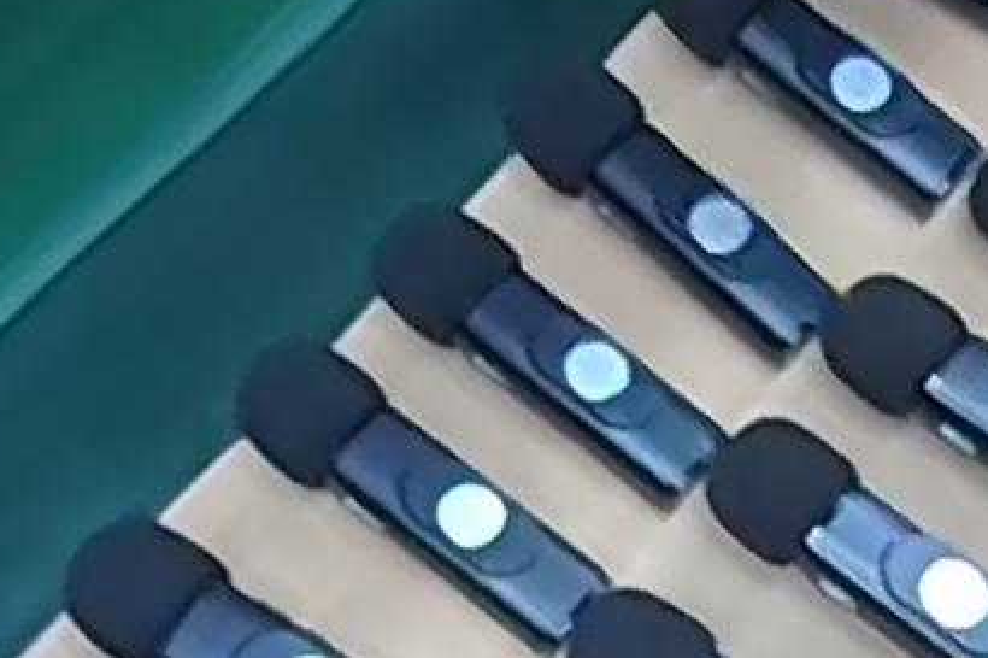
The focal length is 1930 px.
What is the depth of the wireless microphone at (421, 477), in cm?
29.9
